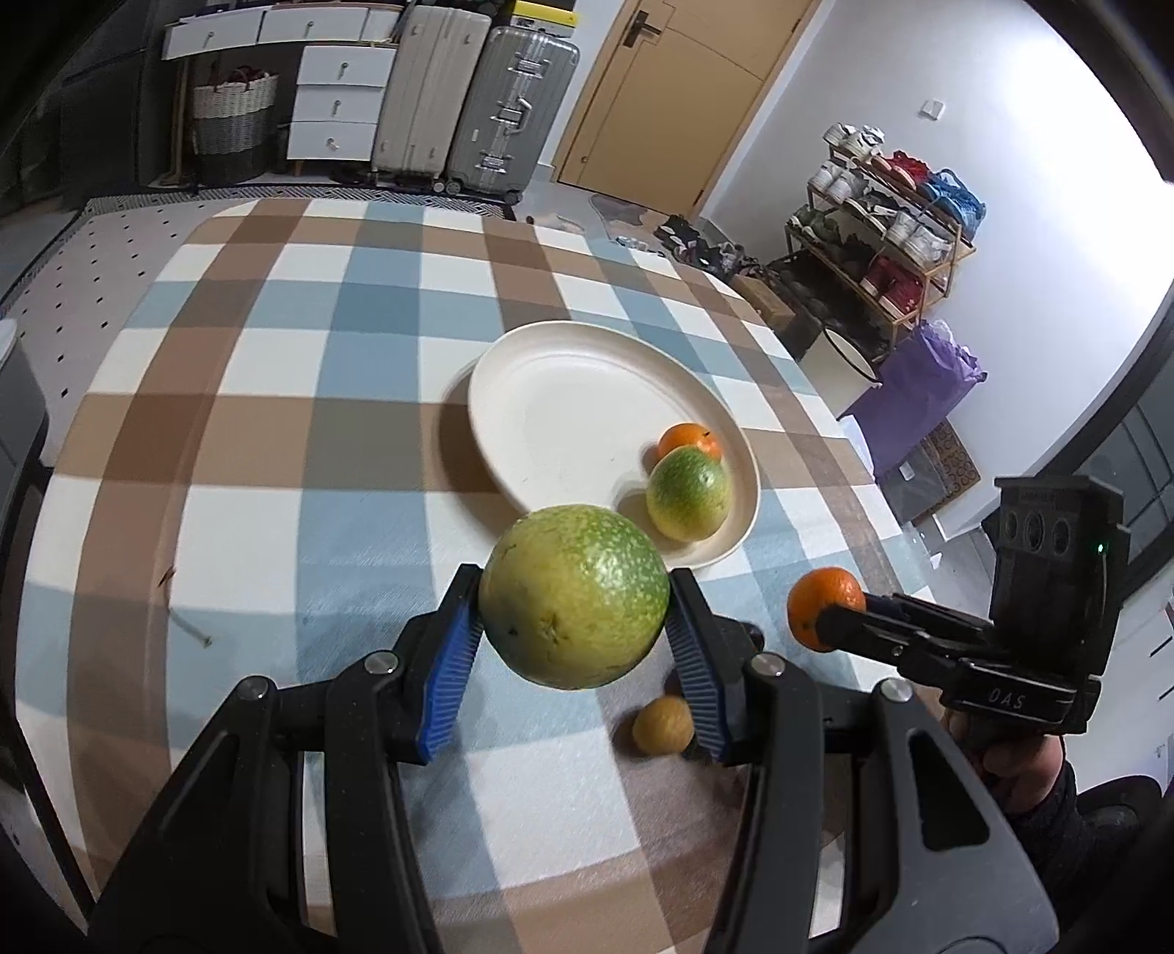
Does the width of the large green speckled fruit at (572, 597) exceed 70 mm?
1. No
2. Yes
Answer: 1
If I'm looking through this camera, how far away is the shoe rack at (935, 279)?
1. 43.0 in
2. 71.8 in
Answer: 1
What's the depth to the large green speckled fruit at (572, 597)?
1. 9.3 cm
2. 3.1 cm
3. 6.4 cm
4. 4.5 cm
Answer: 1
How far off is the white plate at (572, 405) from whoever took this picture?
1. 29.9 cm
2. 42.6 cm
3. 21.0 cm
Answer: 1
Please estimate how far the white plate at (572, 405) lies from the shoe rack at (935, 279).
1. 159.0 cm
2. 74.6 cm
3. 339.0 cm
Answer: 1
